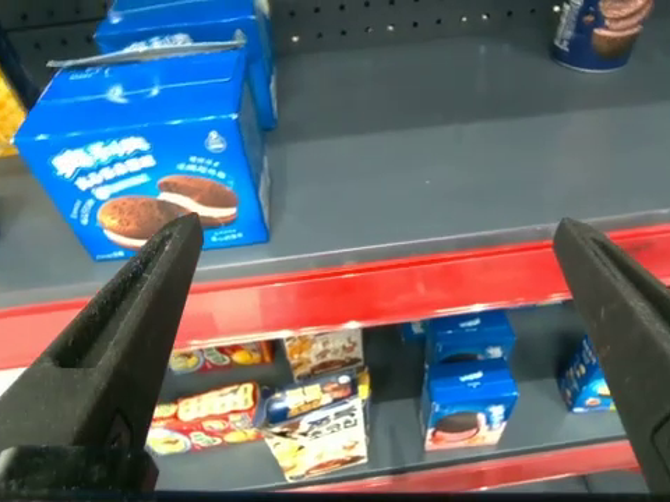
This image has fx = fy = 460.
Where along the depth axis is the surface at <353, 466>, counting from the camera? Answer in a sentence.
The depth is 0.571 metres.
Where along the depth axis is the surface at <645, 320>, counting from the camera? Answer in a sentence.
The depth is 0.088 metres.
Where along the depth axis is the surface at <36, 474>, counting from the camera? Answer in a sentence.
The depth is 0.062 metres.
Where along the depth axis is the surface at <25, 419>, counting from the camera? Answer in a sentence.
The depth is 0.069 metres.
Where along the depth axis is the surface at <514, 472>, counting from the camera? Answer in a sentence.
The depth is 0.581 metres.
